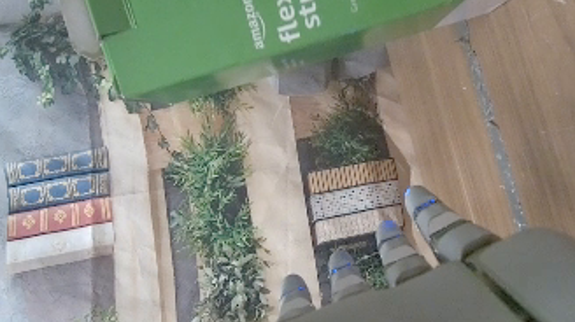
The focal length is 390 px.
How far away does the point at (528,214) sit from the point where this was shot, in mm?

Roughly 229 mm.

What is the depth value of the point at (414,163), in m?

It's 0.514 m away.

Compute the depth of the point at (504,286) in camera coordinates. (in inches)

Depth: 2.5 in.

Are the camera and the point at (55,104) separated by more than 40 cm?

yep

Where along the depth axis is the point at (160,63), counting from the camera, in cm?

Depth: 18.7 cm.

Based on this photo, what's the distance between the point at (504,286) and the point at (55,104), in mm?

Roughly 648 mm in a straight line.

